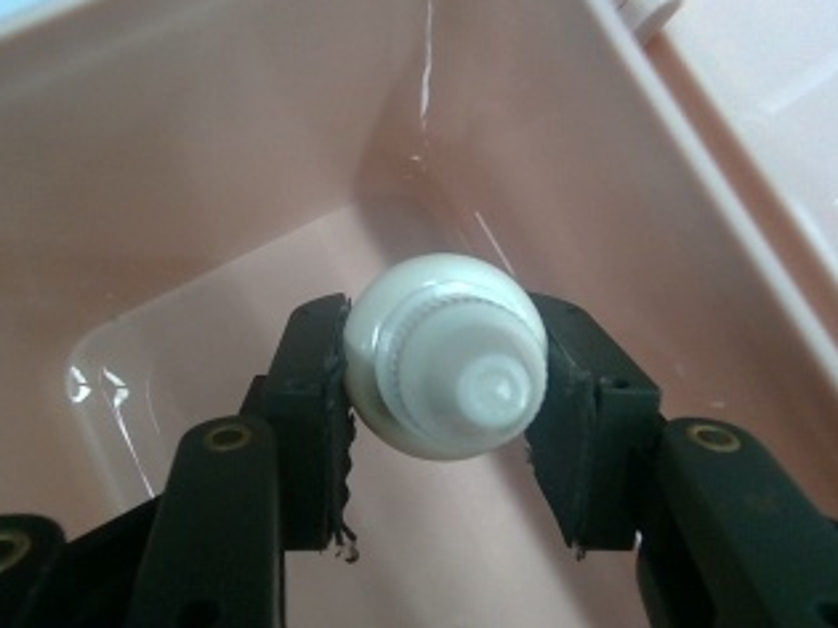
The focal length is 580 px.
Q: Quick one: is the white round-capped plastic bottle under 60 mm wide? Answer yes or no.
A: yes
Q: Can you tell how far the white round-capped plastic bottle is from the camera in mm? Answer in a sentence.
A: The depth of the white round-capped plastic bottle is 79 mm.
